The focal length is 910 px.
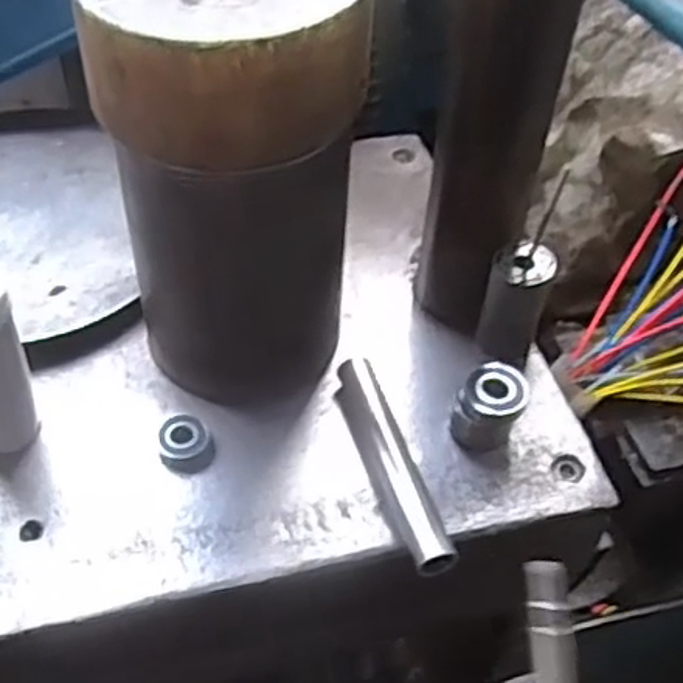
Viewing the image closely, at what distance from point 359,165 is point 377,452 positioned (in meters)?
0.302

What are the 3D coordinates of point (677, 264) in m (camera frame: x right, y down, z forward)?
(0.250, -0.056, 0.713)

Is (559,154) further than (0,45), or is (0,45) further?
(559,154)

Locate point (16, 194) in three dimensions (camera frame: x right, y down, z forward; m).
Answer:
(-0.250, -0.113, 0.694)

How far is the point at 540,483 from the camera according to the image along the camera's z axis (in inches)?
21.97

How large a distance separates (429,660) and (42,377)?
1.368ft

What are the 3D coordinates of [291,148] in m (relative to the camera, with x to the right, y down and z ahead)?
(-0.025, -0.094, 0.454)

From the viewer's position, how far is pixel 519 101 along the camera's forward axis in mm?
529

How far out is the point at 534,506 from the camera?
0.546 meters

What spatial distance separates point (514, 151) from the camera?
0.555m

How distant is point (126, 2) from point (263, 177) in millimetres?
102

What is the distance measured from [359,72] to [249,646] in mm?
528

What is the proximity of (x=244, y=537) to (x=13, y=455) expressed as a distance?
0.160 meters

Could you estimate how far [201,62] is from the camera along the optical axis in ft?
1.345

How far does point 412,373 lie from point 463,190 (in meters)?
0.124

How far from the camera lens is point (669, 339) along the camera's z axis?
2.375ft

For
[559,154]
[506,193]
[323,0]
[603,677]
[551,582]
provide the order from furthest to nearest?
[603,677], [559,154], [506,193], [323,0], [551,582]

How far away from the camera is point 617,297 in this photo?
74.8cm

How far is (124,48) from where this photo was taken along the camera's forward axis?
16.44 inches

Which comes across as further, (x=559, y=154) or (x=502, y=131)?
(x=559, y=154)

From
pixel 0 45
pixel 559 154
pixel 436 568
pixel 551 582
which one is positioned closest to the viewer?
pixel 551 582

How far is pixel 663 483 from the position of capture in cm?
70.0

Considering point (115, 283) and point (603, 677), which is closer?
point (115, 283)
